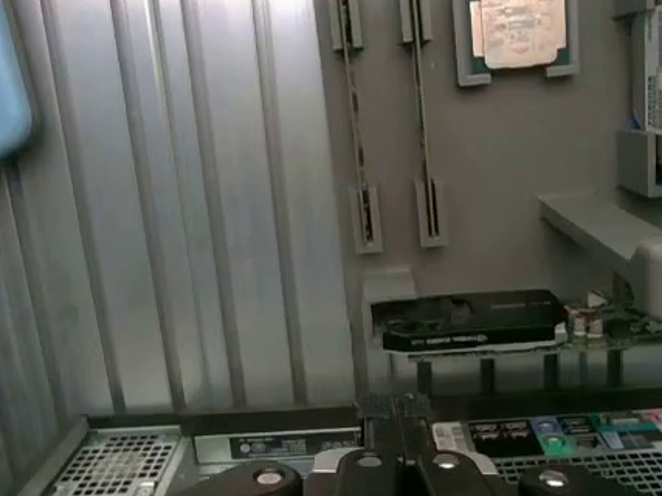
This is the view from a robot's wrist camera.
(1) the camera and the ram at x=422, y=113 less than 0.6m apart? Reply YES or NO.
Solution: YES
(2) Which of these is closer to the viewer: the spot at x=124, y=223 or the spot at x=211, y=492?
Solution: The spot at x=211, y=492
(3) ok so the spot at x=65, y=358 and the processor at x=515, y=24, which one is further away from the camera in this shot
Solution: The spot at x=65, y=358
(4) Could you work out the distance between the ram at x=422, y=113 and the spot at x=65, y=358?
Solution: 0.269m
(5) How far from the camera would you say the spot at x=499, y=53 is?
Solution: 0.313m
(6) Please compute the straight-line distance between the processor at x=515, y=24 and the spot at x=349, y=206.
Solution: 0.134m
